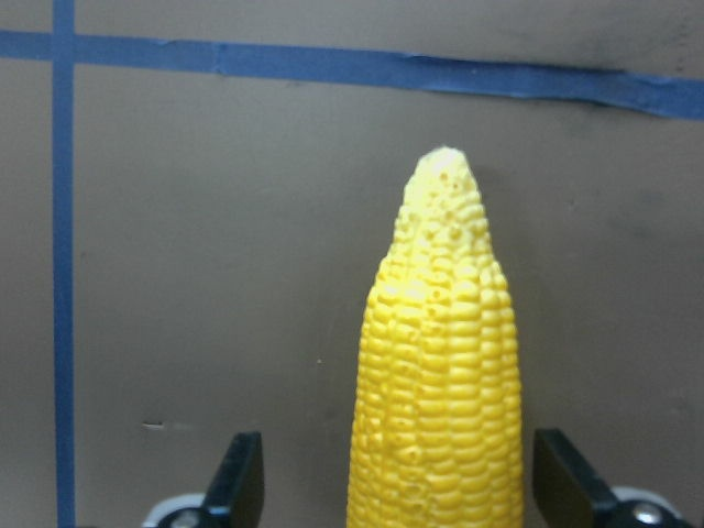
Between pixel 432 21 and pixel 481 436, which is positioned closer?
pixel 481 436

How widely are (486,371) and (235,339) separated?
0.314ft

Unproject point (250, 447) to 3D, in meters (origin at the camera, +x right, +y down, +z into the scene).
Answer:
(-0.029, 0.050, 0.139)

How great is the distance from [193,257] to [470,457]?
11.6cm

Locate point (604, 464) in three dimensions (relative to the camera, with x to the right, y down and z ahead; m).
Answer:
(0.074, 0.061, 0.152)

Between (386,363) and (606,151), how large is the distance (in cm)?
8.3

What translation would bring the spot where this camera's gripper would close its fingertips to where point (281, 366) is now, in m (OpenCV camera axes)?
(-0.039, -0.022, 0.019)

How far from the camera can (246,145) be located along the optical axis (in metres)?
0.169

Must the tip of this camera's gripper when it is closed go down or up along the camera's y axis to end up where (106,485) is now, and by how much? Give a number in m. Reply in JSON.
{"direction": "down", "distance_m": 0.035}

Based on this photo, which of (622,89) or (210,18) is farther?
(210,18)

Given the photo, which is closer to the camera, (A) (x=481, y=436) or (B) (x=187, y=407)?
(A) (x=481, y=436)

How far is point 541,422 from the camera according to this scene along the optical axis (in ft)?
0.512

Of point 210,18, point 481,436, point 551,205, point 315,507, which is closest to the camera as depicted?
point 481,436

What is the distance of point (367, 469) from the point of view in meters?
0.134

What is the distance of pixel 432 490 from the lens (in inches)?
4.83

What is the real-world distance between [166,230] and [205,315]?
0.110ft

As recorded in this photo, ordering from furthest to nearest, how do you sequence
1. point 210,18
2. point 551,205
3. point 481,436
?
point 210,18 → point 551,205 → point 481,436

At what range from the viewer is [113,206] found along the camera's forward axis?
18.9cm

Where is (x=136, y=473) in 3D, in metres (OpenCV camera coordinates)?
(-0.090, 0.086, 0.208)

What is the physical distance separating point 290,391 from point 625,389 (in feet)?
0.350

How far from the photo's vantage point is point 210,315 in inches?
7.26

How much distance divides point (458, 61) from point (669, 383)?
10.9cm

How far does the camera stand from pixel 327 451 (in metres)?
0.180

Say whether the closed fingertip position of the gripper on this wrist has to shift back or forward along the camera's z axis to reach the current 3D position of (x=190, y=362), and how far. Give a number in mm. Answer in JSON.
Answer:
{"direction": "forward", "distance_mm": 30}

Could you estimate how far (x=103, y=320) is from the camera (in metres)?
0.200

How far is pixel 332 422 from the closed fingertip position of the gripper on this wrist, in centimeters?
2.6

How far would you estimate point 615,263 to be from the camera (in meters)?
0.142
